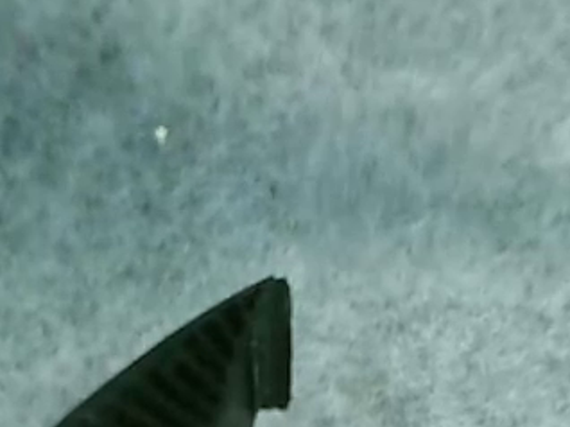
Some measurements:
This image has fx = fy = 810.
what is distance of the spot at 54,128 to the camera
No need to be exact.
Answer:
Approximately 14 cm.
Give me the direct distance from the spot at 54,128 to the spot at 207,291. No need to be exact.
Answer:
The distance is about 4 cm.
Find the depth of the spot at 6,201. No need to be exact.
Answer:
14 cm, roughly.
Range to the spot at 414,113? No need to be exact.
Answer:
13 cm.
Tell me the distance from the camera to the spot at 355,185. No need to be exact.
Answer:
14 cm from the camera.
